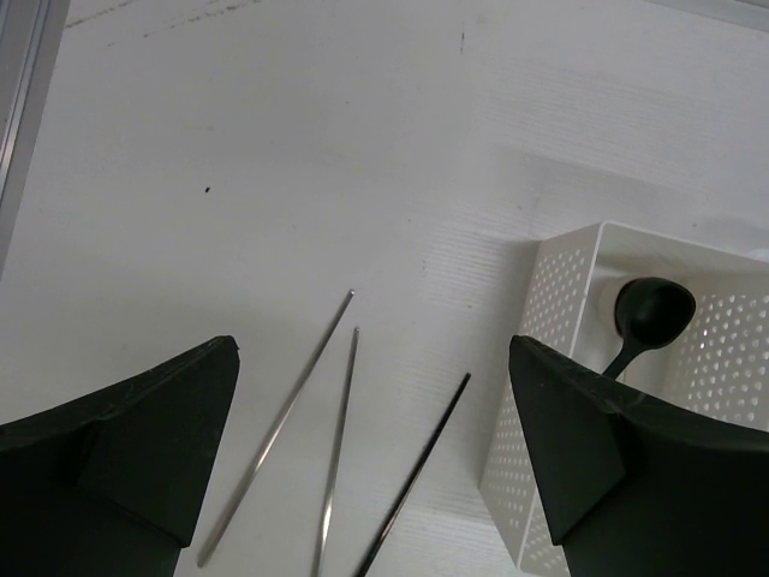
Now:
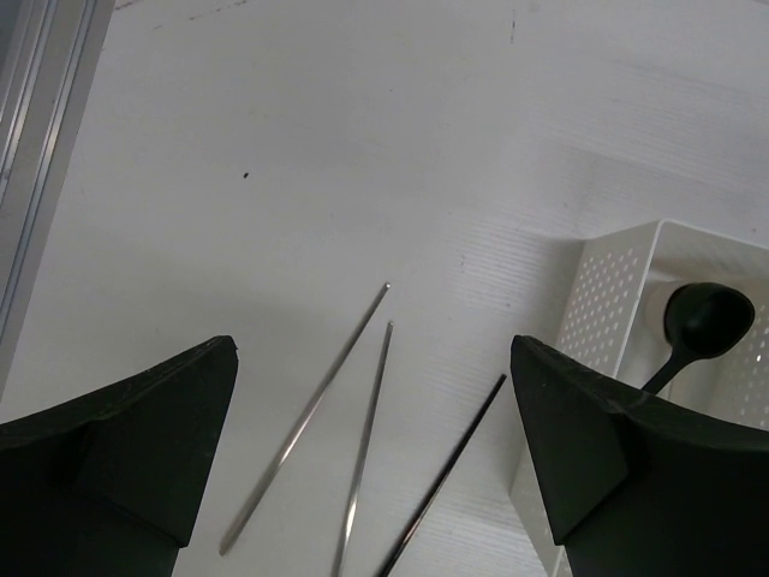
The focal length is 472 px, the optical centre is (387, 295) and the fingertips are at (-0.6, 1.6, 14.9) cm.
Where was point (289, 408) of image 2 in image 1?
[260, 417]
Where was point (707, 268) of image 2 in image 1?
[651, 263]
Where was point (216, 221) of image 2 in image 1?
[179, 234]
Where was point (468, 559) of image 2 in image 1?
[442, 553]
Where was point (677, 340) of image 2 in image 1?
[627, 333]
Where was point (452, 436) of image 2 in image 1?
[421, 436]
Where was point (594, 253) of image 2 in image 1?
[547, 253]
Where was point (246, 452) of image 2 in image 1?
[221, 462]
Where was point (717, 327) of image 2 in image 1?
[663, 319]
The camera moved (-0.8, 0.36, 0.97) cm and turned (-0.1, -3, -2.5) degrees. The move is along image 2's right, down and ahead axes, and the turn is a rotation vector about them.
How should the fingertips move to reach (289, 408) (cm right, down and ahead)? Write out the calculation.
Same point in image 1: (260, 417)
Lens distortion: small
With the camera's turn undone = (260, 417) rotated by (0.1, 3, 2.5) degrees = (281, 410)
Disparity in x = 281 - 289 = -8 px, too small to triangulate
Depth ≈ 34.7 cm
Right of the camera = (x - centre x) × depth / focal length = (289 - 387) × 34.7 / 472 = -7.2 cm
Down from the camera = (y - centre y) × depth / focal length = (408 - 295) × 34.7 / 472 = 8.3 cm
From the fingertips = (right, down, depth) - fingertips = (-7.2, 8.3, 34.7) - (-0.6, 1.6, 14.9) = (-6.6, 6.7, 19.8) cm
Between the fingers? no
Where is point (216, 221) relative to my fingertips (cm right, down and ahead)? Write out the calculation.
Same point in image 1: (179, 234)
Lens distortion: small
With the camera's turn undone = (179, 234) rotated by (0.1, 3, 2.5) degrees = (211, 226)
Disparity in x = 211 - 216 = -5 px, too small to triangulate
Depth ≈ 34.9 cm
Right of the camera = (x - centre x) × depth / focal length = (216 - 387) × 34.9 / 472 = -12.6 cm
Down from the camera = (y - centre y) × depth / focal length = (221 - 295) × 34.9 / 472 = -5.5 cm
From the fingertips = (right, down, depth) - fingertips = (-12.6, -5.5, 34.9) - (-0.6, 1.6, 14.9) = (-12.0, -7.1, 20.0) cm
Between the fingers? no
